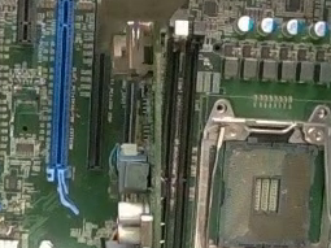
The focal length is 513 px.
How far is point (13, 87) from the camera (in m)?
0.277
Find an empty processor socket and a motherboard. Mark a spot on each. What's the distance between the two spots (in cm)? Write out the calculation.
Empty processor socket: at (269, 192), depth ≈ 28.4 cm
Motherboard: at (9, 211), depth ≈ 28.3 cm
Difference in the image plane ≈ 14.4 cm
Depth difference = 28.4 - 28.3 = 0.1 cm
Total distance = √(difference in the image plane² + depth difference²) = √(14.4² + 0.1²) = 14.4 cm
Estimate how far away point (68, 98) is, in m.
0.276
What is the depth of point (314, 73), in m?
0.277
